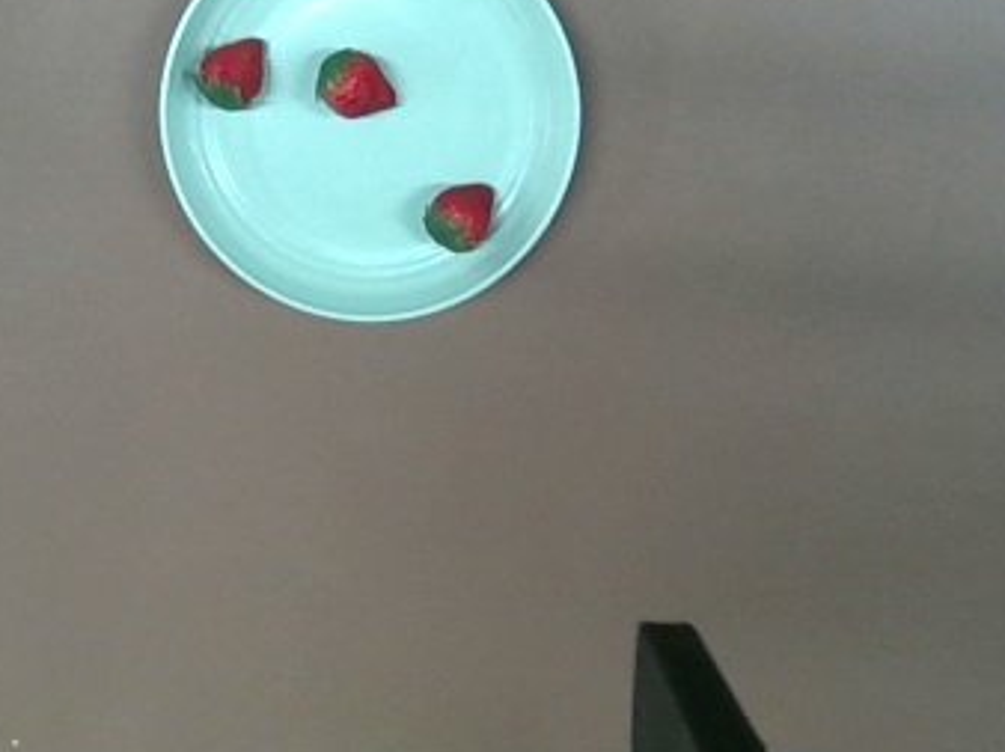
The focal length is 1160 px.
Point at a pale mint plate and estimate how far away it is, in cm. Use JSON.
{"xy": [310, 197], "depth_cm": 57.8}
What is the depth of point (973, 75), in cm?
55.6
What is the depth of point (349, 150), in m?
0.57
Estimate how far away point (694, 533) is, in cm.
62.7
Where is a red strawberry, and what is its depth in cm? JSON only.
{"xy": [355, 90], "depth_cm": 53.4}
